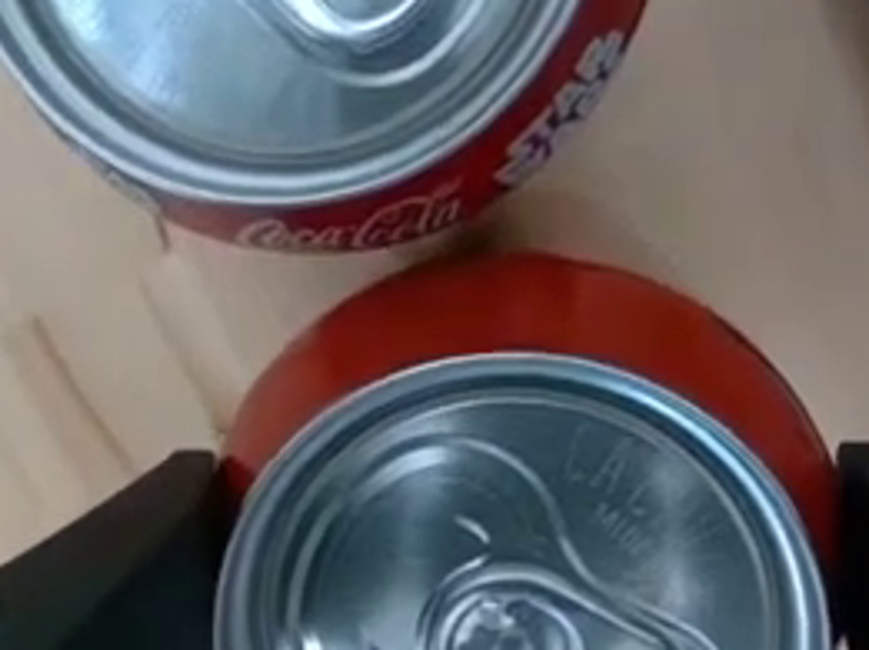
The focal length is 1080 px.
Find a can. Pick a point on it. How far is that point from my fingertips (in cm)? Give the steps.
Where the fingertips would meet: pixel (506, 509), depth ≈ 10.9 cm
Can: pixel (524, 618), depth ≈ 8.4 cm
Forward = object depth − fingertip depth = 8.4 − 10.9 = -2.5 cm
Right of the fingertips ≈ -0.1 cm
Down from the fingertips ≈ 0.4 cm
Distance = √(forward² + right² + down²) = √((-2.5)² + (-0.1)² + 0.4²) = 2.5 cm
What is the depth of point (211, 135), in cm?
8.0
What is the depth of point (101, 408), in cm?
21.2
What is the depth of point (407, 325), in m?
0.088
